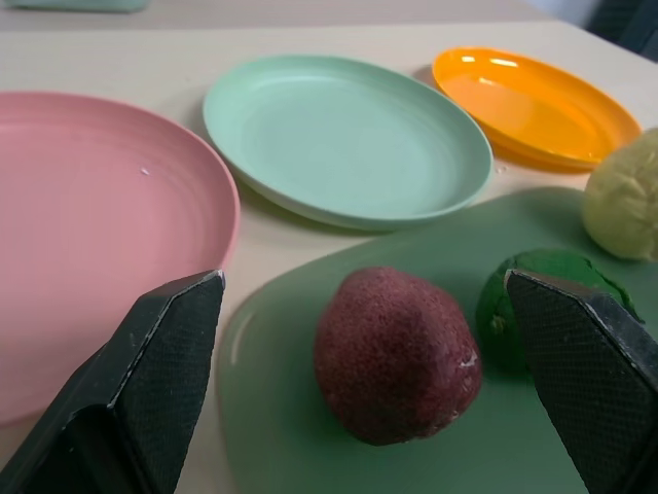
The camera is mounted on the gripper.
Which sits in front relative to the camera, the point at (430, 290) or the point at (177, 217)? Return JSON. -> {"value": "point at (430, 290)"}
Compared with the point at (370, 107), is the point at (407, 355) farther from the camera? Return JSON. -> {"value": false}
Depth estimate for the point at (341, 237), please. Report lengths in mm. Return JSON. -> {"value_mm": 224}
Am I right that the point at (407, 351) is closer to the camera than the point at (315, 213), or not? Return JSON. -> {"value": true}
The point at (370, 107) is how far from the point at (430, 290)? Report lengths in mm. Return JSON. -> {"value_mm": 227}
